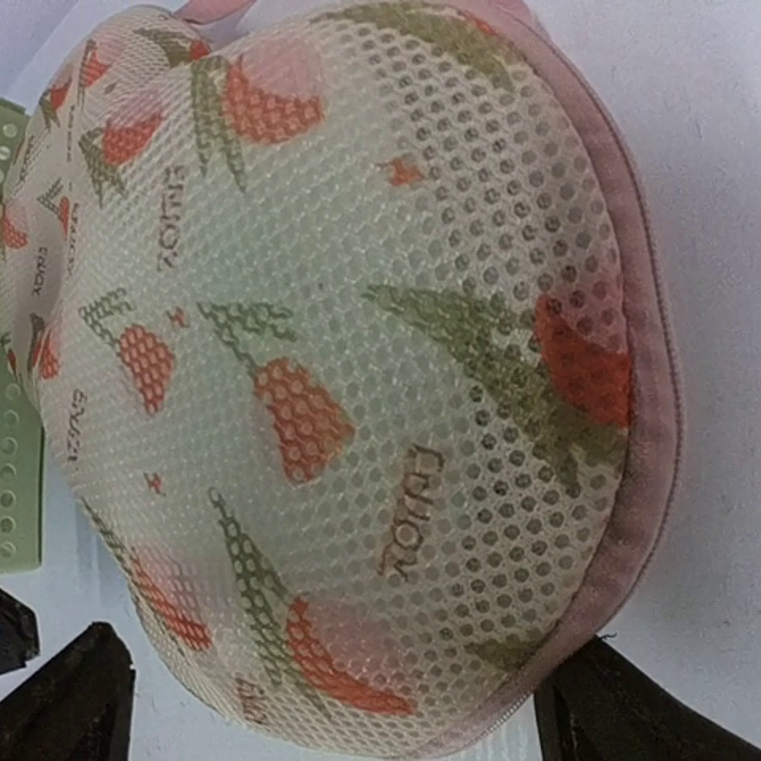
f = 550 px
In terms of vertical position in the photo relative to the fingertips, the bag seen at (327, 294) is further up.
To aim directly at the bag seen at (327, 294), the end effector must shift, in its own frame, up.
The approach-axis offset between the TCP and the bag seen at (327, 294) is 2 centimetres.
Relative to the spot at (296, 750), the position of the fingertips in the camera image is higher.
